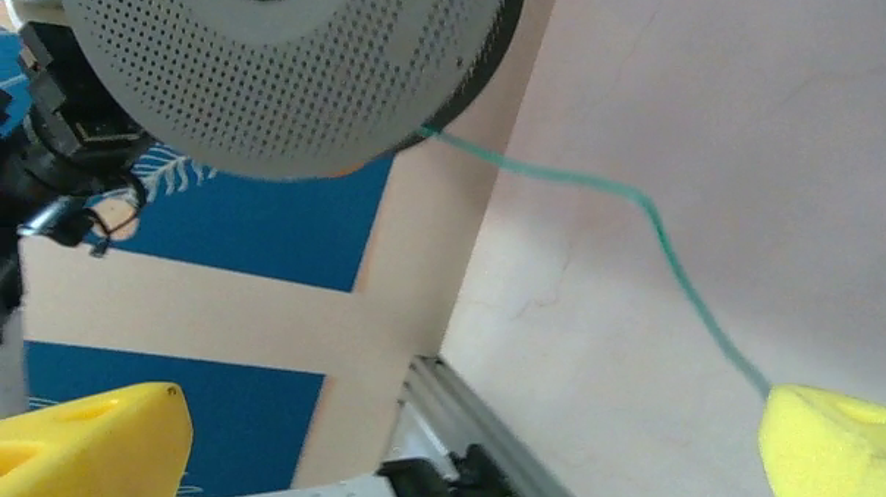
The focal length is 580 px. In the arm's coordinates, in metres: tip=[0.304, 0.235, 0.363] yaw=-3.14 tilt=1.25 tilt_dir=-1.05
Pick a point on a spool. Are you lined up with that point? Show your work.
Spool: at (294, 16)
Spot straight below the gripper: right of the image
Error right in the image ≈ -0.093 m
Error up in the image ≈ 0.158 m
Image right, in the arm's axes = (cos(yaw), sin(yaw)) = (cos(-3.14), sin(-3.14)) = (-1.000, -0.002)
Image up, in the arm's axes = (-sin(yaw), cos(yaw)) = (0.002, -1.000)
Move = error right × image right + error up × image up = -0.093 × (-1.000, -0.002) + 0.158 × (0.002, -1.000) = (0.093, -0.158) m
New position = tip + move = (0.304, 0.235) + (0.093, -0.158) = (0.397, 0.077) m
Length of the move = √(0.093² + (-0.158)²) = 0.183 m
Lined up (within 0.02 m)? 0.183 ≥ 0.02, so no
